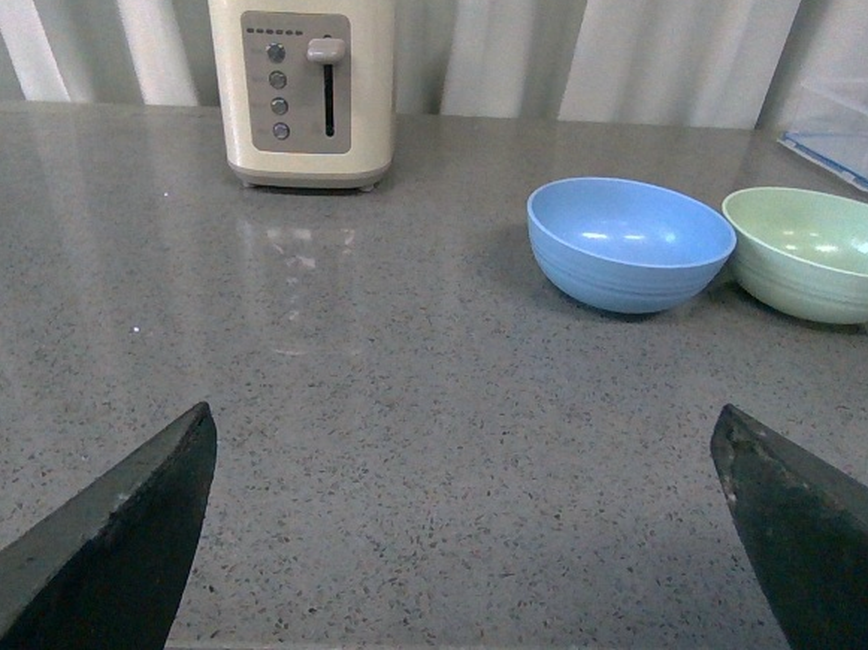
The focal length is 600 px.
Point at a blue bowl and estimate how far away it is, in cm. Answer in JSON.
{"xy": [631, 244], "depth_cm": 44.6}
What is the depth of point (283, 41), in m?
0.460
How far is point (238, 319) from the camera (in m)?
0.378
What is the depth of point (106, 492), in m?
0.076
